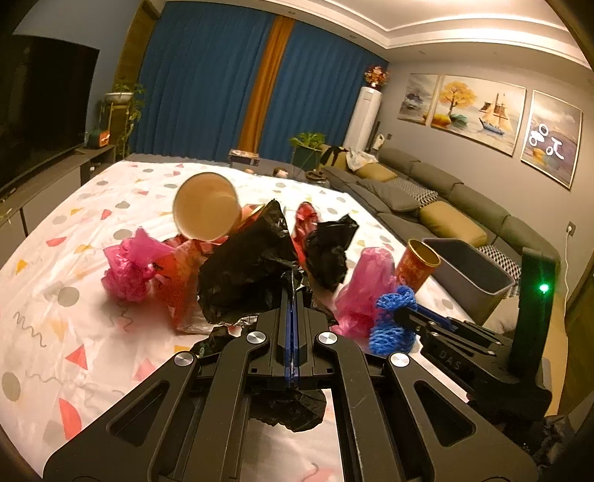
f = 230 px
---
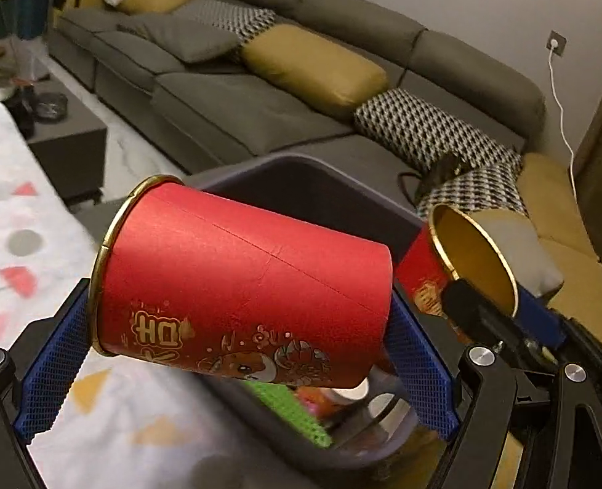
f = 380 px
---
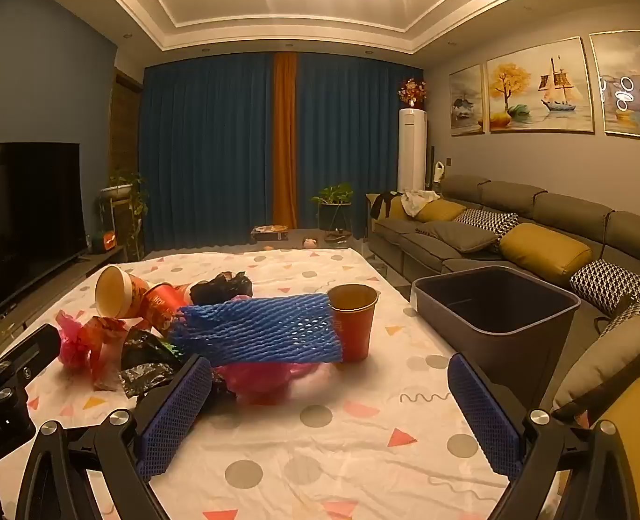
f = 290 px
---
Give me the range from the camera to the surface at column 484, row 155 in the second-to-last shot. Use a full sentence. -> The surface at column 484, row 155 in the second-to-last shot lies at roughly 118.5 centimetres from the camera.
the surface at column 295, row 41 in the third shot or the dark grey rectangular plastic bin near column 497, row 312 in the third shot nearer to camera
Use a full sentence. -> Weighing the surface at column 295, row 41 in the third shot against the dark grey rectangular plastic bin near column 497, row 312 in the third shot for camera distance, the nearer is the dark grey rectangular plastic bin near column 497, row 312 in the third shot.
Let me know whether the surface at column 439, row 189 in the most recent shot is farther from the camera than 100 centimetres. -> yes
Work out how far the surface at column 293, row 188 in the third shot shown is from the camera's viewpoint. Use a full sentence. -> The camera is separated from the surface at column 293, row 188 in the third shot shown by 339.6 centimetres.
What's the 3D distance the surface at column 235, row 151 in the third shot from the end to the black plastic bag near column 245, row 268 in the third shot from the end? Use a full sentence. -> A string stretched from the surface at column 235, row 151 in the third shot from the end to the black plastic bag near column 245, row 268 in the third shot from the end would measure 193.3 centimetres.
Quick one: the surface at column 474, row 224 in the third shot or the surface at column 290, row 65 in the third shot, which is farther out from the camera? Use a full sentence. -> Of the surface at column 290, row 65 in the third shot and the surface at column 474, row 224 in the third shot, the camera is farther from the surface at column 290, row 65 in the third shot.
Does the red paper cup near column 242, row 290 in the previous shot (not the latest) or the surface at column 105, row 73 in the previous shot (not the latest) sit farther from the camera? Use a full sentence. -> Comparing the surface at column 105, row 73 in the previous shot (not the latest) and the red paper cup near column 242, row 290 in the previous shot (not the latest), the more distant object is the surface at column 105, row 73 in the previous shot (not the latest).
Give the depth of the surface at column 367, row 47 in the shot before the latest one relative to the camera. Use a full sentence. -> Along the camera's viewing axis, the surface at column 367, row 47 in the shot before the latest one is 158.6 centimetres out.
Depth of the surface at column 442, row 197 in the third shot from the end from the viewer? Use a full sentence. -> Relative to the camera, the surface at column 442, row 197 in the third shot from the end sits at a depth of 195.7 centimetres.
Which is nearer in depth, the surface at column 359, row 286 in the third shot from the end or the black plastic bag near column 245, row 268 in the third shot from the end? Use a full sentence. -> The nearer to the camera, of the surface at column 359, row 286 in the third shot from the end and the black plastic bag near column 245, row 268 in the third shot from the end, is the black plastic bag near column 245, row 268 in the third shot from the end.
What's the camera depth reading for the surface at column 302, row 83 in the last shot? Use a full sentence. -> By my estimate, the surface at column 302, row 83 in the last shot is 306.0 centimetres from the camera.
